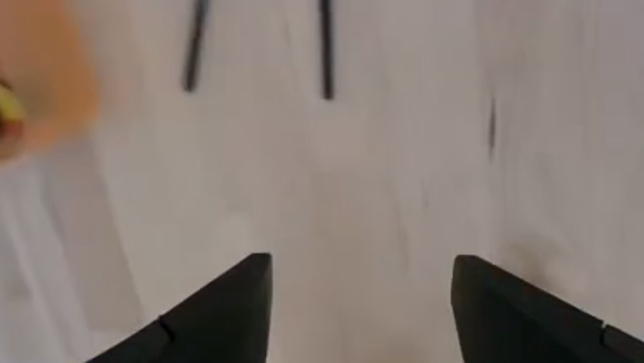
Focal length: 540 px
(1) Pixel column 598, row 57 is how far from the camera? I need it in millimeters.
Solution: 252 mm.
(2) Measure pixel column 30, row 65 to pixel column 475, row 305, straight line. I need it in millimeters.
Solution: 329 mm.
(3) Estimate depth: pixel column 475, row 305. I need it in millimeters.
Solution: 94 mm.
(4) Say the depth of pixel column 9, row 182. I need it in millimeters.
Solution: 365 mm.
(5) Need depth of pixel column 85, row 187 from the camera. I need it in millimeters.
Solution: 349 mm.
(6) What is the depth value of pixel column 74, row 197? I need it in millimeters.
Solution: 355 mm.
